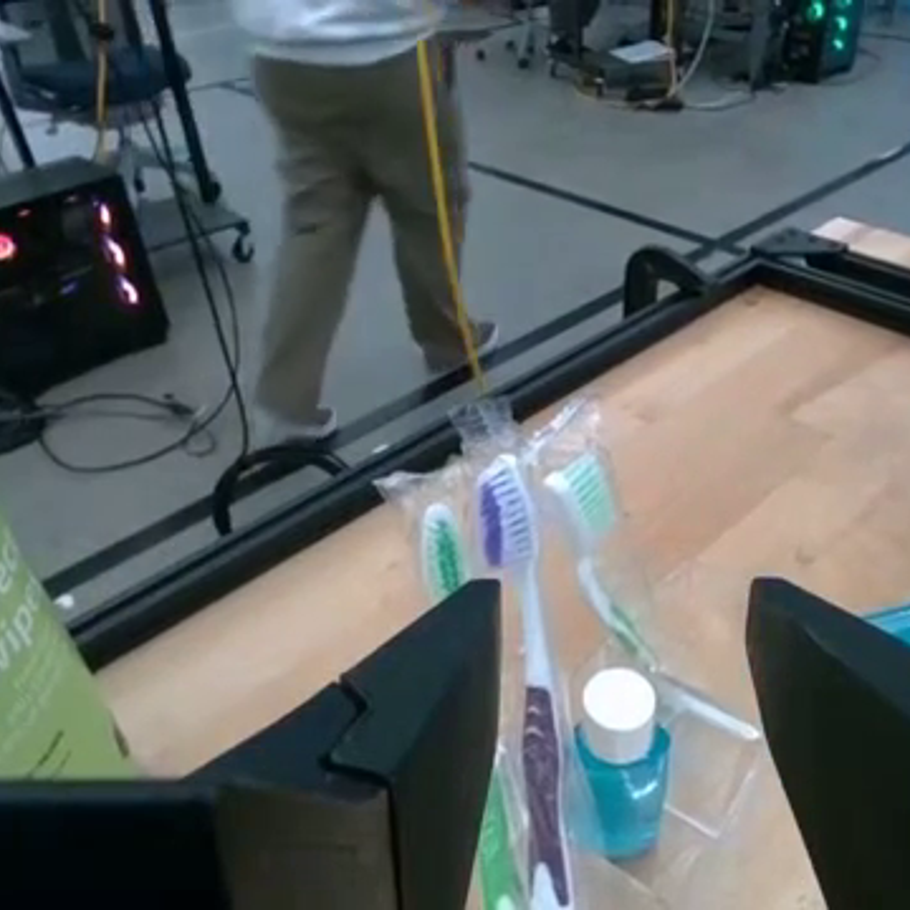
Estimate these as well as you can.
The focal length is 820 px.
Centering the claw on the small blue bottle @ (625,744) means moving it 1.4 centimetres right and 11.2 centimetres down.
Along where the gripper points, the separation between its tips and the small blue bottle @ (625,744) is 11.1 centimetres.
